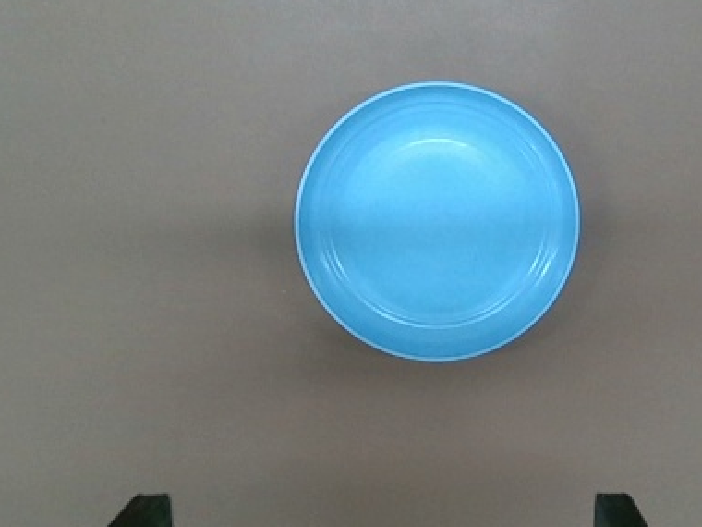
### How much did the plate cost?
I can't tell the plate's price from the photo.

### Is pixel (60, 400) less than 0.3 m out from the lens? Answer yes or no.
No.

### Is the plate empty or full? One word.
Empty

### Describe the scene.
A round, glossy blue plate sits on a plain grey-brown surface, a little right of centre and towards the top. The dark tips of the gripper show at the bottom left and bottom right edges. Nothing else is on the surface.

